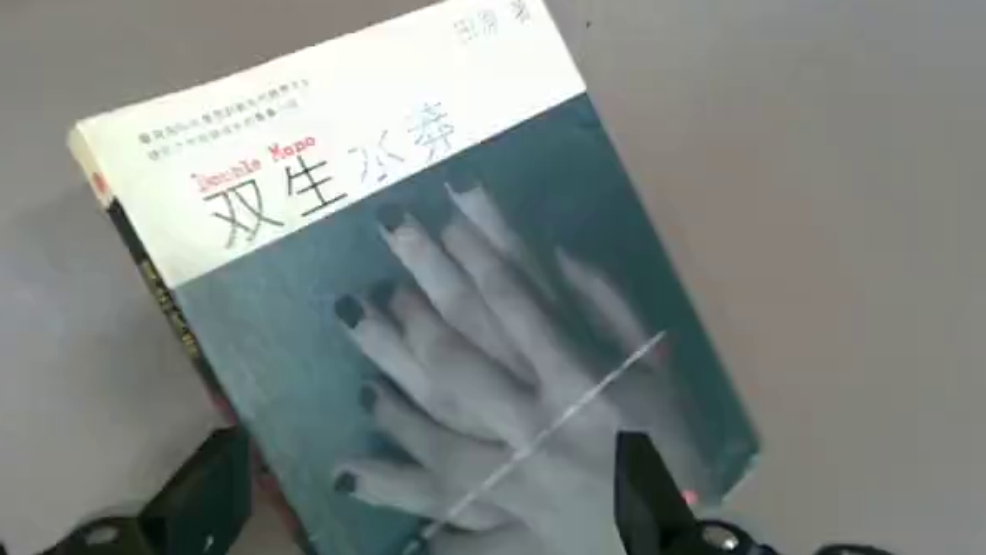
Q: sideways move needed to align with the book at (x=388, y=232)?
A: Left: 1.8 centimeters
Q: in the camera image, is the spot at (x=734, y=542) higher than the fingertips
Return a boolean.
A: False
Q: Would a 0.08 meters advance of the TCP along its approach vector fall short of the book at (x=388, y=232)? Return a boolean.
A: False
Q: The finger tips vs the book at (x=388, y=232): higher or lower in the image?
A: Lower
